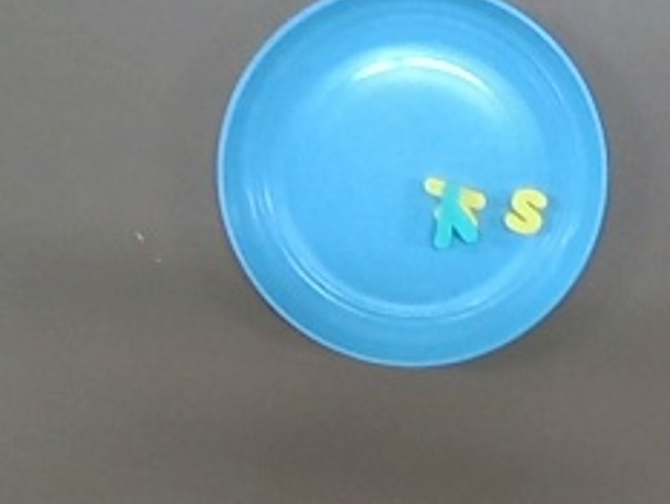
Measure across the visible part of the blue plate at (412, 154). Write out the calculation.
Actual size ≈ 19.6 cm
Opposite edges: (219, 172), (605, 172)
Size in pixels = 605 − 219 = 386 px
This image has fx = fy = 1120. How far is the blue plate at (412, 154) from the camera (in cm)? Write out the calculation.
Distance from the camera = focal length × actual size / size in pixels = 1120 × 19.6 / 386 = 56.9 cm
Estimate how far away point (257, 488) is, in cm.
62.4
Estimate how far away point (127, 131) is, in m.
0.58
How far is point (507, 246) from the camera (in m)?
0.59
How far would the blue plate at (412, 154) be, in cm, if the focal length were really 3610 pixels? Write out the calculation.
Distance from the camera = focal length × actual size / size in pixels = 3610 × 19.6 / 386 = 183.3 cm
